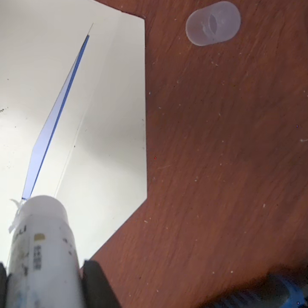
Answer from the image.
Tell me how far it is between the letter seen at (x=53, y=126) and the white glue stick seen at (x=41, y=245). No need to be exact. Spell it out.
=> Thirteen centimetres
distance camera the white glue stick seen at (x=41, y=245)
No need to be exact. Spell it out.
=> Nine centimetres
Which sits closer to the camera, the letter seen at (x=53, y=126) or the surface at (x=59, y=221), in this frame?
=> The surface at (x=59, y=221)
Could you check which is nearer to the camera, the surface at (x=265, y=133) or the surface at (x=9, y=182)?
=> The surface at (x=9, y=182)
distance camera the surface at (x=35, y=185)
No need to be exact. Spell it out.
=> Twenty centimetres
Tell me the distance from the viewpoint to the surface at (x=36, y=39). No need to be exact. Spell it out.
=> Eighteen centimetres
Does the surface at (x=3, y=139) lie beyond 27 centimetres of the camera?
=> No
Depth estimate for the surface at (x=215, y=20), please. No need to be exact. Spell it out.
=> Twenty-two centimetres
